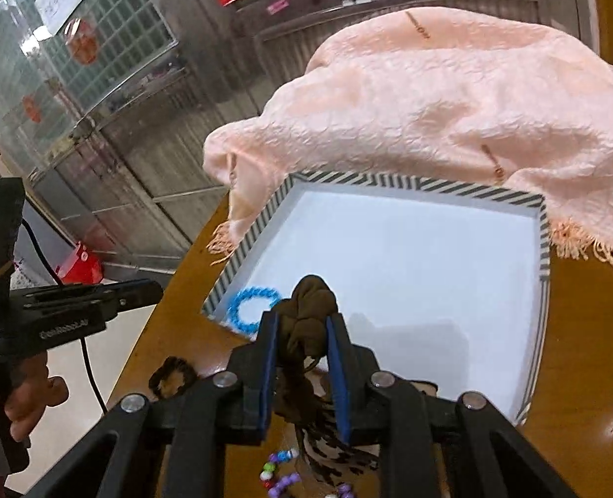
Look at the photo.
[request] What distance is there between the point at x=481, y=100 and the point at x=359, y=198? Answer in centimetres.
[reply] 21.0 centimetres.
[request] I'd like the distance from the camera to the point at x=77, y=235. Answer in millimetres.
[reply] 2086 millimetres.
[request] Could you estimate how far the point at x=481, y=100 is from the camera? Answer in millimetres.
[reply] 297 millimetres.
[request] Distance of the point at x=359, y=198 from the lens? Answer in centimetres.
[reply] 38.0 centimetres.
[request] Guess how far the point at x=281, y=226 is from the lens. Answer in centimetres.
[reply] 40.4 centimetres.
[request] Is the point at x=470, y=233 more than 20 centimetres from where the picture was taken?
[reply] Yes.
